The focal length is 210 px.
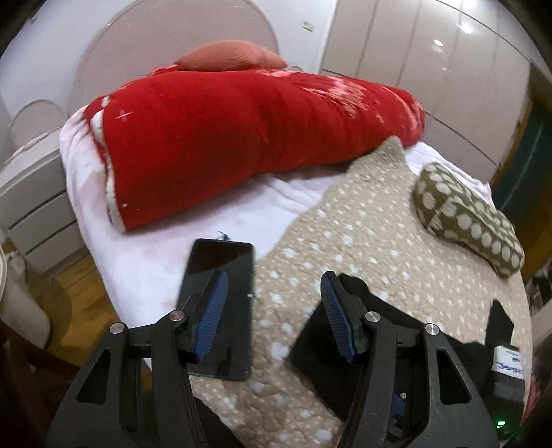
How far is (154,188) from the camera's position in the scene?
0.20 m

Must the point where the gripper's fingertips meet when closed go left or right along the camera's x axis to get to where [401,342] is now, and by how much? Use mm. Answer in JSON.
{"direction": "right", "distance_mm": 50}

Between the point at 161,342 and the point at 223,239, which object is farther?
the point at 223,239

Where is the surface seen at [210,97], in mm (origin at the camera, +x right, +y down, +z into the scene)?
(-72, -147, 204)

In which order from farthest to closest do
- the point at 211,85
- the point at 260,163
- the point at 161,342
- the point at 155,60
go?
1. the point at 155,60
2. the point at 260,163
3. the point at 211,85
4. the point at 161,342

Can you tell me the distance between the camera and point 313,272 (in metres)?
0.25

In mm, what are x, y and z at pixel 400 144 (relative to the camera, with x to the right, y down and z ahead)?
(381, -243, 520)

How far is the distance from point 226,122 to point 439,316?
39.3 cm

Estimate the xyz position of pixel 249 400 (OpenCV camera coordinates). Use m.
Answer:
(-0.021, 0.152, 0.137)

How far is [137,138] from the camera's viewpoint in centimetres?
16.9

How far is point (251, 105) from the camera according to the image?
0.24 metres

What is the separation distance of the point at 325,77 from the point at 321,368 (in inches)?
25.11

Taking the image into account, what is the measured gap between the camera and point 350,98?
0.40 metres

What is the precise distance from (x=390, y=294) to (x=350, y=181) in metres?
0.25

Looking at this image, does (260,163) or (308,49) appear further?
(308,49)

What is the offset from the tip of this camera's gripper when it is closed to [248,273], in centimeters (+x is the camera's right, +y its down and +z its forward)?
(-2.7, 1.7, 9.4)

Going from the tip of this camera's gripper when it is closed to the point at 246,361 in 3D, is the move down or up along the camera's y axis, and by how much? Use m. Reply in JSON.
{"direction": "down", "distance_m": 0.082}

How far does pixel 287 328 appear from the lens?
19.4 centimetres

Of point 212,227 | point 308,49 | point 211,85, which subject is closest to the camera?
point 211,85

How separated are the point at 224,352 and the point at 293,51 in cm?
204.0

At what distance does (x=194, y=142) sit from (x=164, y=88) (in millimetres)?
79

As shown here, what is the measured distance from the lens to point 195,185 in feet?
0.79

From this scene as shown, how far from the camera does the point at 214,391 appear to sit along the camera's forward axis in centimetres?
13.8

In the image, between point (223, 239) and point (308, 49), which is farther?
point (308, 49)

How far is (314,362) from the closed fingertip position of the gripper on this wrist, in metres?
0.11

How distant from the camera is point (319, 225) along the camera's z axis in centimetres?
30.5

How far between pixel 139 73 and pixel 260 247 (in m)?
1.02
